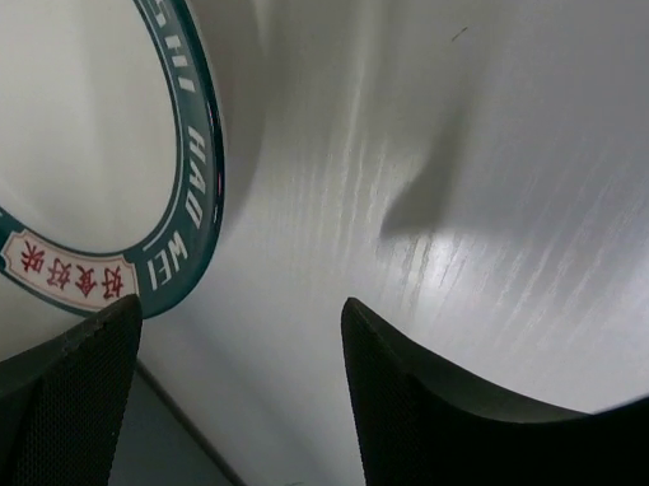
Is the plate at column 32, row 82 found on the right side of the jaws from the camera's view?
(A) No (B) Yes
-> (A)
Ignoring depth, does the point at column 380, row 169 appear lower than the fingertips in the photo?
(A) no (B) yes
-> (A)
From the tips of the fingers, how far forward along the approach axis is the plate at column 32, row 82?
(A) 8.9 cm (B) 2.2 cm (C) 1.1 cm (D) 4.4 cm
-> (A)
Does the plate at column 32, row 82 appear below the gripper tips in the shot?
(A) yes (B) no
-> (B)
